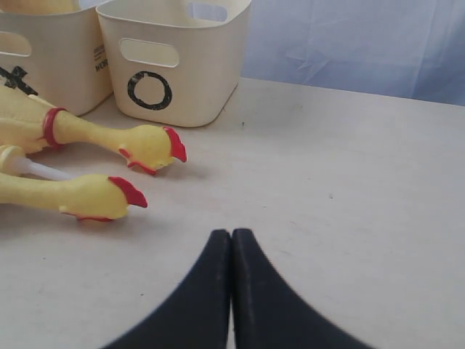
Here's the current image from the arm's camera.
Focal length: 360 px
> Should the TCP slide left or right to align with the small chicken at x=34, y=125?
Left.
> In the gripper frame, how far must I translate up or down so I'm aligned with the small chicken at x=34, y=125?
Down: 3.6 cm.
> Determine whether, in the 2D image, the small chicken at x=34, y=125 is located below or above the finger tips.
Above.
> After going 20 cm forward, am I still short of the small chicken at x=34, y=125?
Yes.
